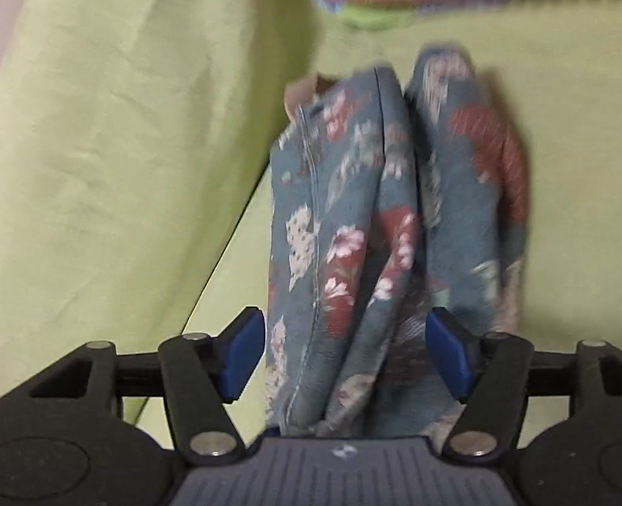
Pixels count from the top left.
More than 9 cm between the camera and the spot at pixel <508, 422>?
No.
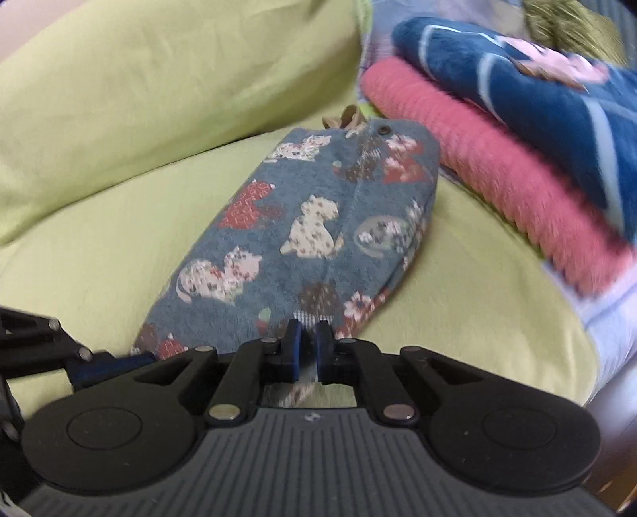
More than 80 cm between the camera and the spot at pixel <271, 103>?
No.
